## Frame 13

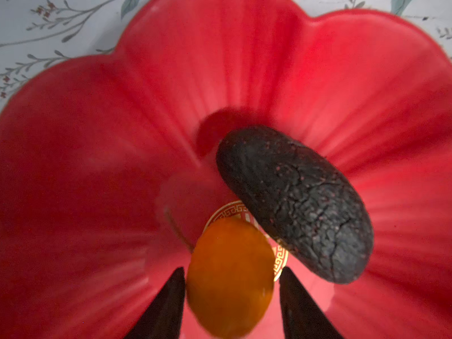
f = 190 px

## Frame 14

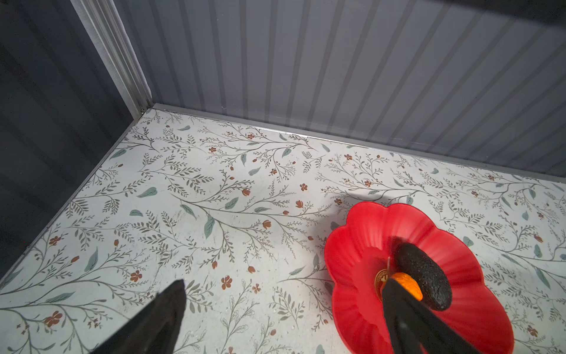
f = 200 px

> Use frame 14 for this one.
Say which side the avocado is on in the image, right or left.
right
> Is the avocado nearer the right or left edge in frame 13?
right
